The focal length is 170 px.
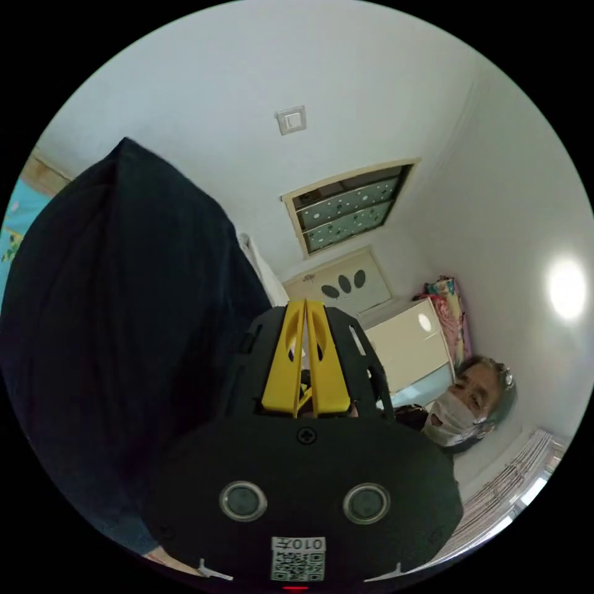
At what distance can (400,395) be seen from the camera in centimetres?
259.7

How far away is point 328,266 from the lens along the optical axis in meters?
3.25

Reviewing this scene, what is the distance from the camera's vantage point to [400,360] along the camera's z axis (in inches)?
95.31

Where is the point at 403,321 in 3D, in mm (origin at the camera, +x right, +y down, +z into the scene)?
(1602, 285, 2367)

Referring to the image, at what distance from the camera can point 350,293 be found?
10.481ft

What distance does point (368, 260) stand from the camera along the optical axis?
3.06 metres

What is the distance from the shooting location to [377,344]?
245.5cm

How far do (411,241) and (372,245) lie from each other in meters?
0.80

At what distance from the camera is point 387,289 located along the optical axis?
3020 millimetres

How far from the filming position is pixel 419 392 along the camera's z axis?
2523mm

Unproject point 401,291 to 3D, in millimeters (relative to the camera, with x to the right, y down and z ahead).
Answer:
(1931, -205, 2903)

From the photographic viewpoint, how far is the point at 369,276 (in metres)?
3.08

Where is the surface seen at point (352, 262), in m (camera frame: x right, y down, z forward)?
(1.019, -0.755, 3.134)
